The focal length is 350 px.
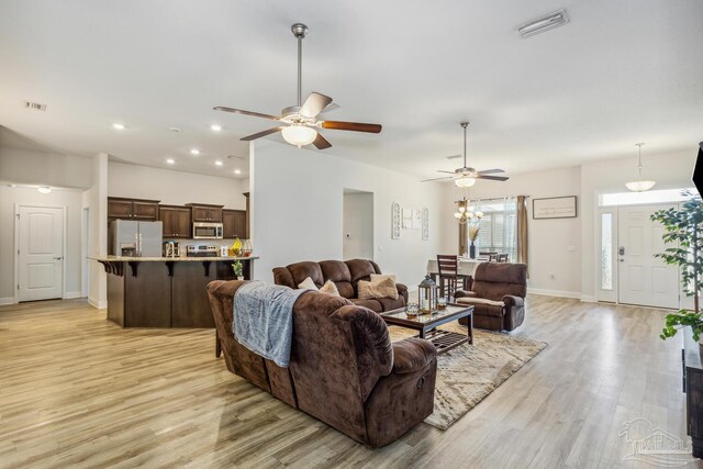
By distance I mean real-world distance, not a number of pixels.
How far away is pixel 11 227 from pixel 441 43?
914 cm

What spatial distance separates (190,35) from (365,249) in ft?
19.1

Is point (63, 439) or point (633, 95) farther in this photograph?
point (633, 95)

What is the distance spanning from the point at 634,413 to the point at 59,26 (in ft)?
17.7

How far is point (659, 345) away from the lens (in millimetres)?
4469

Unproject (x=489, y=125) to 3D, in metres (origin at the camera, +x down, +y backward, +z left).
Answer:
(-1.57, -5.10, -1.99)

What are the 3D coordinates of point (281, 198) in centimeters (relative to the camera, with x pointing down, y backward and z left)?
(-62, -609, 120)

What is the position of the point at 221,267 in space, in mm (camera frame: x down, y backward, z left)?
(531, -5699, 2098)

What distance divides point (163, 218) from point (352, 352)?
7371mm

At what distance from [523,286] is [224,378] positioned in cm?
432

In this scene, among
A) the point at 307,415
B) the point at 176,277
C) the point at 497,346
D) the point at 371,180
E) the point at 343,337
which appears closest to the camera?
the point at 343,337

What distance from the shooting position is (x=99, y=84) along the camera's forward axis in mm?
3754

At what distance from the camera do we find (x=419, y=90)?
12.8ft

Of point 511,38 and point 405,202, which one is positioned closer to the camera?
point 511,38

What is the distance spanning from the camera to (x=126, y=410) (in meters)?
2.82

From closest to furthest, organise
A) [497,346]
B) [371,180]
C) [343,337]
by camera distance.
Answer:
1. [343,337]
2. [497,346]
3. [371,180]

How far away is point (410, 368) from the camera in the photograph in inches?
89.3

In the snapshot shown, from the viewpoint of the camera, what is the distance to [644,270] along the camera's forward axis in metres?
6.90

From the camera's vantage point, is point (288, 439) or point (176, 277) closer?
point (288, 439)

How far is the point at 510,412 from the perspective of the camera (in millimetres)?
2801

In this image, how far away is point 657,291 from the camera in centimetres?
677

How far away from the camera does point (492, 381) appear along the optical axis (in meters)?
3.37

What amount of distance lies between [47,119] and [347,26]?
4698mm
